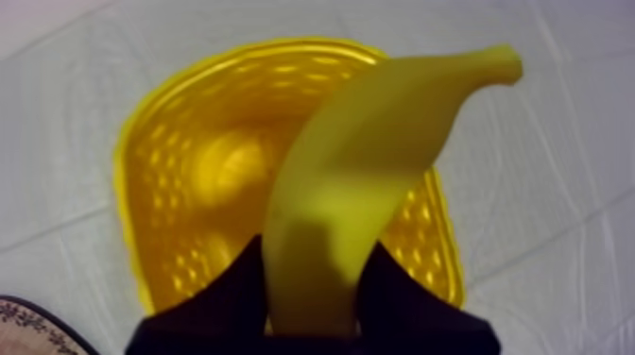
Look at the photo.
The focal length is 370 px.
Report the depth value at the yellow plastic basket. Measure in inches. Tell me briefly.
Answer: Somewhere near 11.1 inches.
